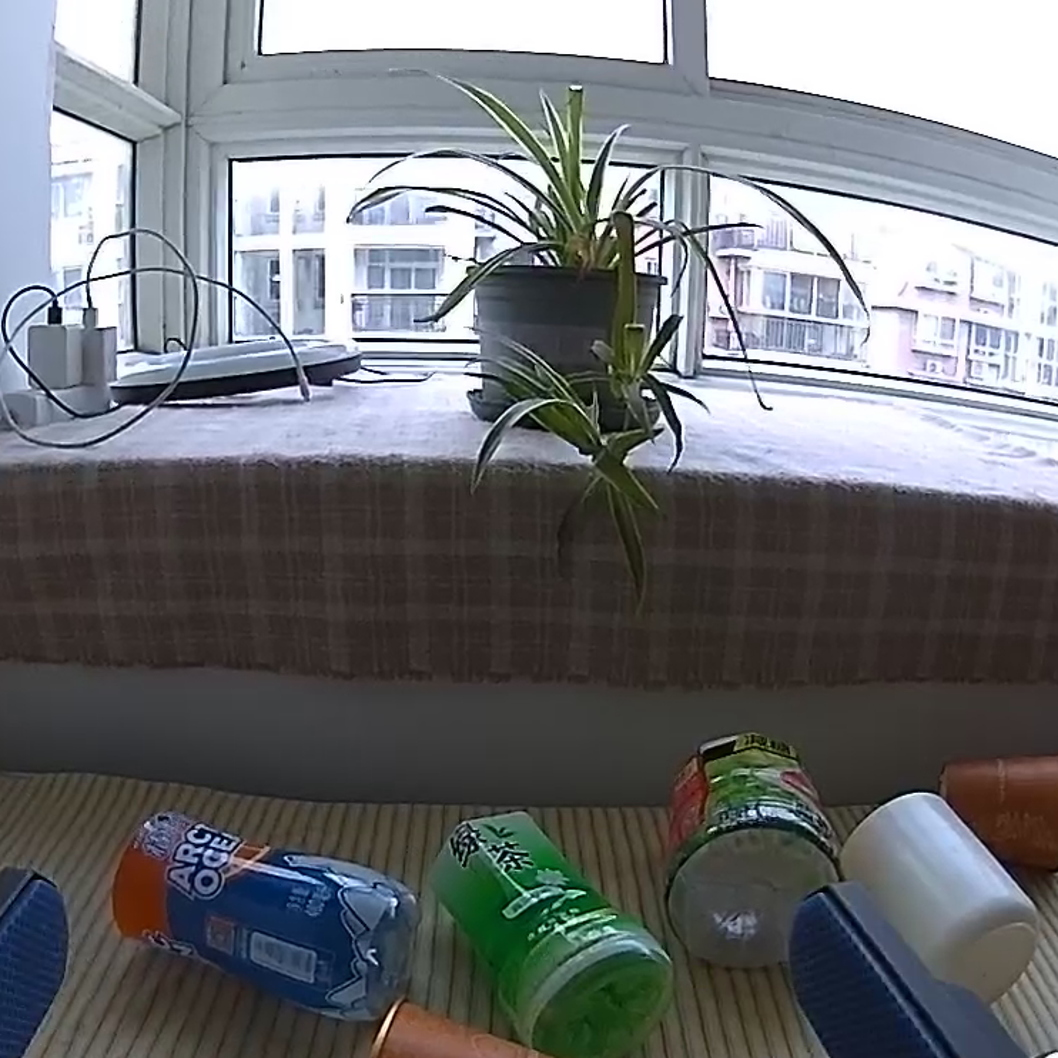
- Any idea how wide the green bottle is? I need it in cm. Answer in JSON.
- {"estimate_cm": 5.5}
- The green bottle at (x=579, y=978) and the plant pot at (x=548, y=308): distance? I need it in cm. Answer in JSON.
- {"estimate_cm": 44.7}
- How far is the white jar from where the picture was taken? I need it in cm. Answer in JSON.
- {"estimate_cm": 34.4}
